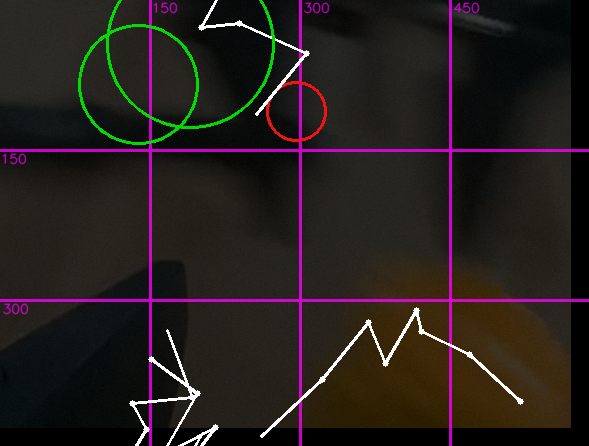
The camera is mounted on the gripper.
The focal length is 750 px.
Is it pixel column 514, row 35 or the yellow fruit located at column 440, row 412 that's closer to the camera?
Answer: yellow fruit located at column 440, row 412
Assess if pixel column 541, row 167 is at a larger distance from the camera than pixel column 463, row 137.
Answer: Yes
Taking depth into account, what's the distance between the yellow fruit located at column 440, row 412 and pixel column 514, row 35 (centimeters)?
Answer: 13.3
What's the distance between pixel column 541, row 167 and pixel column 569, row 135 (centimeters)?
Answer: 5.6
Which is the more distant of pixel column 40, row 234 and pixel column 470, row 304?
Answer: pixel column 40, row 234
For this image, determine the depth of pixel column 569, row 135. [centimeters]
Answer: 45.3
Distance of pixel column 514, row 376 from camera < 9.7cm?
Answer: No
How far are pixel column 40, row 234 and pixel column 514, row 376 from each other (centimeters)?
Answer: 18.6
